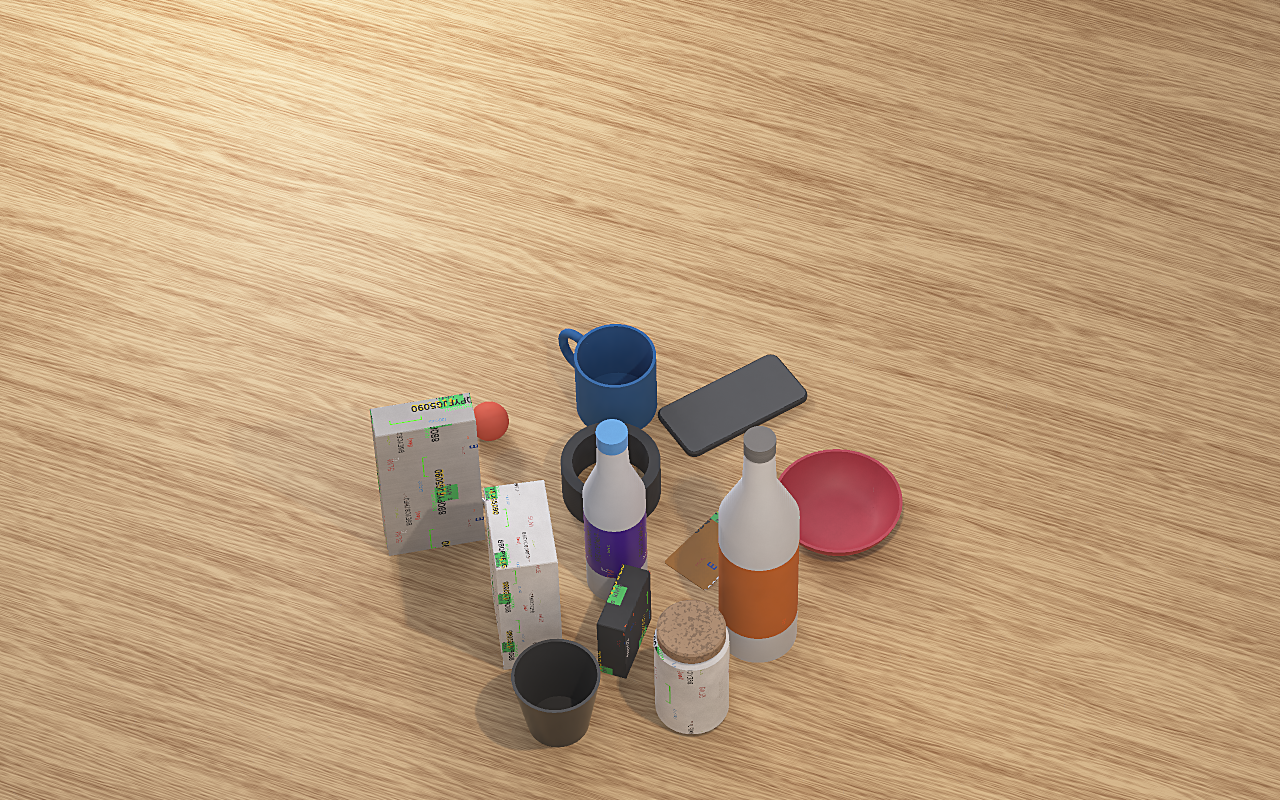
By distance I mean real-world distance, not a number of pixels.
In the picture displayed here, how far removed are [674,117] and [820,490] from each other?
531 millimetres

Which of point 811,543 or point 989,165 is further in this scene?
point 989,165

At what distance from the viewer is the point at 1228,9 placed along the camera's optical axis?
13.895 feet

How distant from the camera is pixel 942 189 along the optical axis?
4.078 m

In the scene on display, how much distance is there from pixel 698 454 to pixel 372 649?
39.2 centimetres

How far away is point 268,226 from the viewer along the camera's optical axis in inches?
159.92

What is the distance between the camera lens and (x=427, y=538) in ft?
12.399

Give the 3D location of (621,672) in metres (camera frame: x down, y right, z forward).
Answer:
(0.261, -0.018, 3.687)

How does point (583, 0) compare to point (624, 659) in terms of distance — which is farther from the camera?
point (583, 0)

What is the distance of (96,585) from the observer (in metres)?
3.774

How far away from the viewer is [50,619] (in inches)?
147.61

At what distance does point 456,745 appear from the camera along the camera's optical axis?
11.974ft

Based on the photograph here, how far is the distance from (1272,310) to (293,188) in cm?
103.7

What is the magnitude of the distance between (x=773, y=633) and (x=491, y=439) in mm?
383

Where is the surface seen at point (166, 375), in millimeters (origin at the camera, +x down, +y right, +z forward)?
(-25, -484, 3938)

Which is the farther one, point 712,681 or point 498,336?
point 498,336

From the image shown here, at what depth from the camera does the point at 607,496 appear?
3631 millimetres
